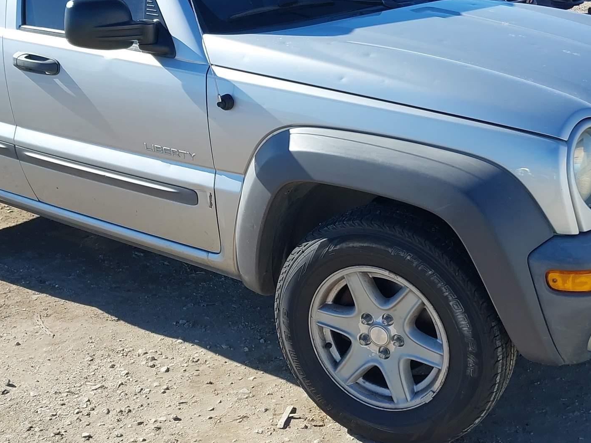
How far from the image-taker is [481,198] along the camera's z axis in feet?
9.05

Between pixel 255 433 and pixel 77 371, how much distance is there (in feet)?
3.01

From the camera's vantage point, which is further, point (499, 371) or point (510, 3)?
point (510, 3)

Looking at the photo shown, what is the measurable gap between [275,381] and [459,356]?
103 centimetres

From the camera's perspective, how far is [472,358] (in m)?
3.00

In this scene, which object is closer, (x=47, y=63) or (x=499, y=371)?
(x=499, y=371)

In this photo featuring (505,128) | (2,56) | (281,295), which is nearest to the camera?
(505,128)

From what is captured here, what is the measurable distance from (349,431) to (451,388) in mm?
499

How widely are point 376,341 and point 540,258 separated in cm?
72

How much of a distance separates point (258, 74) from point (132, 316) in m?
1.64

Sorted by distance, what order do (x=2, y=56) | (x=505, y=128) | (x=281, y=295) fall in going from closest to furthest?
(x=505, y=128) < (x=281, y=295) < (x=2, y=56)

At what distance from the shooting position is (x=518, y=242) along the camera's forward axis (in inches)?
109

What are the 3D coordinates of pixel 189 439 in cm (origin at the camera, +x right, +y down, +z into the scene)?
(-39, 80, 343)

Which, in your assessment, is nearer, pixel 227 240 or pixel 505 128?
pixel 505 128

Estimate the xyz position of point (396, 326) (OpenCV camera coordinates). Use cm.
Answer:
(34, 35, 316)

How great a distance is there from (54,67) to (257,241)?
1.21m

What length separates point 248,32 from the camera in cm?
343

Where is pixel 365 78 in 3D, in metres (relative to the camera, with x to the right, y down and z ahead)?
(0.23, -0.47, 3.03)

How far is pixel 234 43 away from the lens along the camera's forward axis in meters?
3.35

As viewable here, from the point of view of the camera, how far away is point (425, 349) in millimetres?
3127

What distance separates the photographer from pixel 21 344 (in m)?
4.19

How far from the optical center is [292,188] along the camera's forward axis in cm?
325

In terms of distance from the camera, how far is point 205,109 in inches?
134
